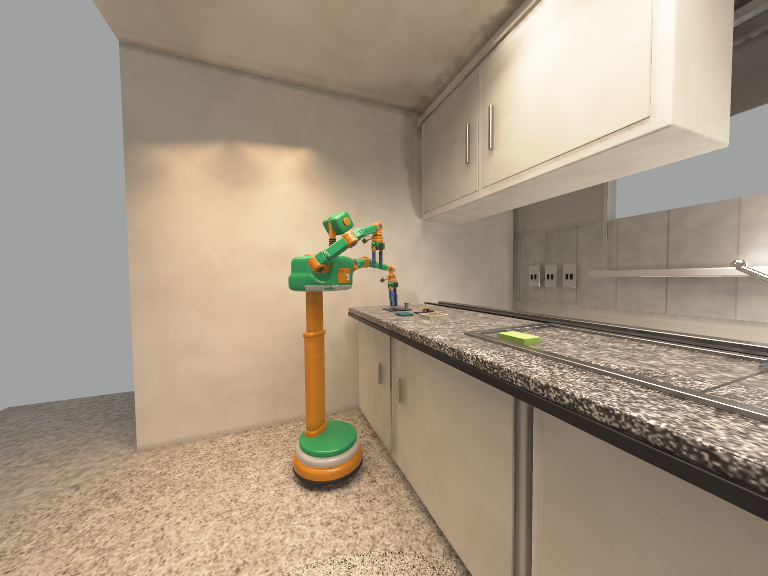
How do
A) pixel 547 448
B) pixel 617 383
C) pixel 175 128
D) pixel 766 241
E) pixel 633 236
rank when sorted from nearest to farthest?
1. pixel 617 383
2. pixel 547 448
3. pixel 766 241
4. pixel 175 128
5. pixel 633 236

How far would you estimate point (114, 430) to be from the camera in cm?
213.7

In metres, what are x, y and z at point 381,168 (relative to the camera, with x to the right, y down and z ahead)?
(-0.022, -1.070, 2.469)

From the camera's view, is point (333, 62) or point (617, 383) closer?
point (617, 383)

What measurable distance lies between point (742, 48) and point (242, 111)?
307.6 cm

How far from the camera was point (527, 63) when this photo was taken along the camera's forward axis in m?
1.47

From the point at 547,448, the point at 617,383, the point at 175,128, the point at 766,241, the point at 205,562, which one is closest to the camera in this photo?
the point at 617,383

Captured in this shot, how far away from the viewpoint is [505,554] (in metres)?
0.87

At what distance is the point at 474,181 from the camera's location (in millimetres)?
1877

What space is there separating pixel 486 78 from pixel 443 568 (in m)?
2.57

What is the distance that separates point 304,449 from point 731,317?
8.494 ft

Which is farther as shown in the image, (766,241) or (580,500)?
(766,241)

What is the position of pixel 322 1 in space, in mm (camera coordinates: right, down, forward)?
(-342, -1592, 1532)

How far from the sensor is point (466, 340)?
1053mm

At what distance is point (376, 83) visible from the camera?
2.18 m

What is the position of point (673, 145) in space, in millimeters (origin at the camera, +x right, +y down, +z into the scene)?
(1159, -570, 1103)

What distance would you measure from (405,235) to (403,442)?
1.71m

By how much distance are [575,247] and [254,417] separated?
3030 millimetres

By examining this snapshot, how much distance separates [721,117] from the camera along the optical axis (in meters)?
1.08

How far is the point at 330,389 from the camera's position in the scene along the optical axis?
2.36 m

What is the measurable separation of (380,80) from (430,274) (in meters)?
1.65

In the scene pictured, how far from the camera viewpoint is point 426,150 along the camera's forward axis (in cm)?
244.3

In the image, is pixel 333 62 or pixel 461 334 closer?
pixel 461 334
